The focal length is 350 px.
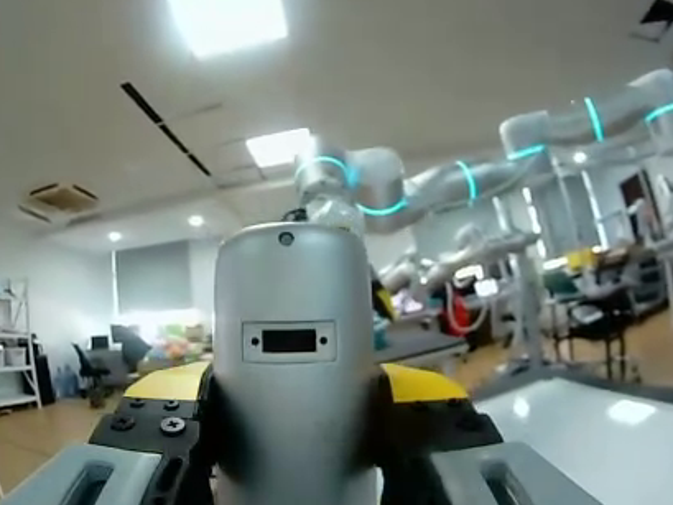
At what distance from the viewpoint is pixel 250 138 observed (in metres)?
3.064

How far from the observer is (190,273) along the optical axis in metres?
4.877

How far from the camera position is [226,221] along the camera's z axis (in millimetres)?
4861

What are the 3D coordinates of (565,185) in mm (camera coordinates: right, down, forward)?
(3325, -867, 4183)

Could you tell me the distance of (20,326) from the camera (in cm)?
313.4

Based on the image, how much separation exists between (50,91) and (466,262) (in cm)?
286.2

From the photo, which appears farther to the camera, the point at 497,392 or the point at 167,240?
the point at 167,240

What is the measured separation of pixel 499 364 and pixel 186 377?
396.5 cm

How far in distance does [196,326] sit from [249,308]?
5123mm

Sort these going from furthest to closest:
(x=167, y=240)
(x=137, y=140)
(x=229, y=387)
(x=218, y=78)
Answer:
(x=167, y=240) → (x=137, y=140) → (x=218, y=78) → (x=229, y=387)

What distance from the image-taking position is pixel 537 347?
6.644 feet

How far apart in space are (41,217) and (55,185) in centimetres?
116.7

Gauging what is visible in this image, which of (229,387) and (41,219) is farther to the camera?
(41,219)

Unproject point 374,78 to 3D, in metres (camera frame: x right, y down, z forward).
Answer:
(0.324, -1.366, 2.505)

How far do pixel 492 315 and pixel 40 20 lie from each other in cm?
566.5

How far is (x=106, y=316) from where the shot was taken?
4.827 m

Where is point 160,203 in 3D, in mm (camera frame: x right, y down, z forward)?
(-2201, -590, 3951)

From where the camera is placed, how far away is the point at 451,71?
253.6 centimetres

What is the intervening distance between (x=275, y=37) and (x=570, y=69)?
2.865 m

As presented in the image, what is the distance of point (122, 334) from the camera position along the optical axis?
4.455m

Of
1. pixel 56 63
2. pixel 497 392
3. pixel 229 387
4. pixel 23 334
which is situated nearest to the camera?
pixel 229 387

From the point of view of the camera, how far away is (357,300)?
0.096m

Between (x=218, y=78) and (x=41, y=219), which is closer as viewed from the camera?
(x=218, y=78)
